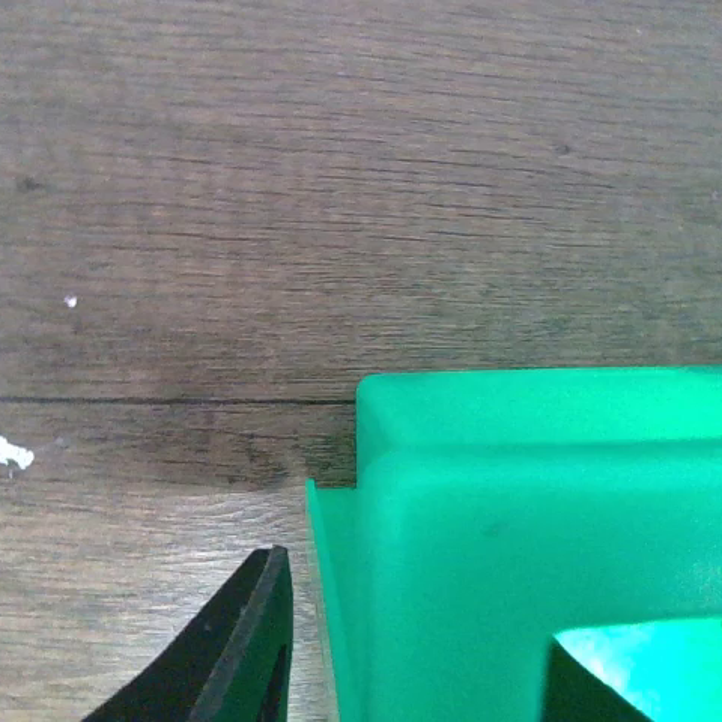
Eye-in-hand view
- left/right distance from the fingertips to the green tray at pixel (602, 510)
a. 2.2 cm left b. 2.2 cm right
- b.
